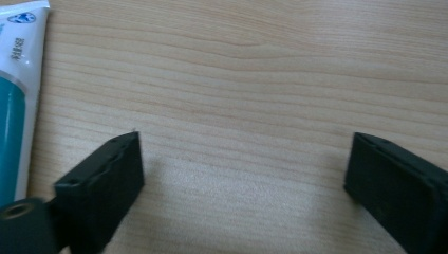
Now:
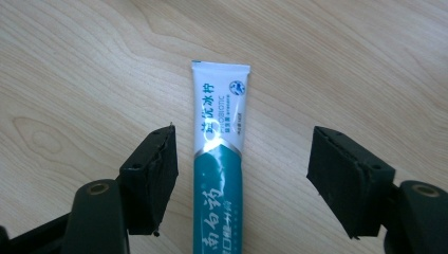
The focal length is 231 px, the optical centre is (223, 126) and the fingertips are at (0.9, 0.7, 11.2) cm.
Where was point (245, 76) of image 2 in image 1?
[40, 9]
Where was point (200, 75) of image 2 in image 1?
out of view
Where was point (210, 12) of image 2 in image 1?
out of view
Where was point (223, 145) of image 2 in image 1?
out of view
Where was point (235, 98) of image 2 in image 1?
[13, 26]
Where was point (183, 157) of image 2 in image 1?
out of view
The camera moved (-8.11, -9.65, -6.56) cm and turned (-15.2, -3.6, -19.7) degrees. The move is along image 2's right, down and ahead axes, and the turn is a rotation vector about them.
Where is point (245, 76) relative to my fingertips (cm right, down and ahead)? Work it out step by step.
Same point in image 1: (40, 9)
Lens distortion: small
With the camera's turn undone = (40, 9) rotated by (15.2, 3.6, 19.7) degrees = (93, -142)
Parallax in y = -142 − 76 = -218 px
Pixels from centre = -142 − 126 = -268 px
Depth = (focal length × move down − pixels from centre × move ahead) / parallax = (231 × (-9.65) − (-268) × (-6.56)) / (-218) = (-2229.15 − 1758.08) / (-218) = -3987.23 / (-218) = 18.3 cm
Right of the camera = (x − centre x) × depth / focal length = (245 − 223) × 18.3 / 231 = 1.7 cm
Down from the camera = (y − centre y) × depth / focal length = (76 − 126) × 18.3 / 231 = -4.0 cm
Offset = (right, down, depth) − fingertips = (1.7, -4.0, 18.3) − (0.9, 0.7, 11.2) = (0.8, -4.7, 7.1) cm
Is that point where the fingertips would close? no
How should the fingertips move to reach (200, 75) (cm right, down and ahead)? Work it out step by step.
Same point in image 1: out of view, so can't triangulate
Depth ≈ 17.6 cm
Right of the camera = (x − centre x) × depth / focal length = (200 − 223) × 17.6 / 231 = -1.8 cm
Down from the camera = (y − centre y) × depth / focal length = (75 − 126) × 17.6 / 231 = -3.9 cm
Offset = (right, down, depth) − fingertips = (-1.8, -3.9, 17.6) − (0.9, 0.7, 11.2) = (-2.7, -4.6, 6.4) cm
Is that point where the fingertips would close? no
